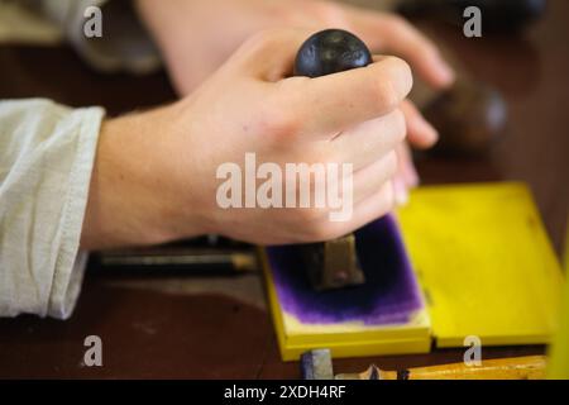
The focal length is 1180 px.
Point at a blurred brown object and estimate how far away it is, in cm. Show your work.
Pixel: (467, 118)
Endpoints: (433, 149), (498, 94)
Size in the image = sqrt((498 - 433)^2 + (149 - 94)^2) = 85 px
Physical size ≈ 4.8 cm
Depth = focal length * physical size / size in the image = 1180 * 4.8 / 85 = 66.6 cm
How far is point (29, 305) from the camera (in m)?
0.538
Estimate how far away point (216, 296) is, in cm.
57.3
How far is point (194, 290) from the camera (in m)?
0.576
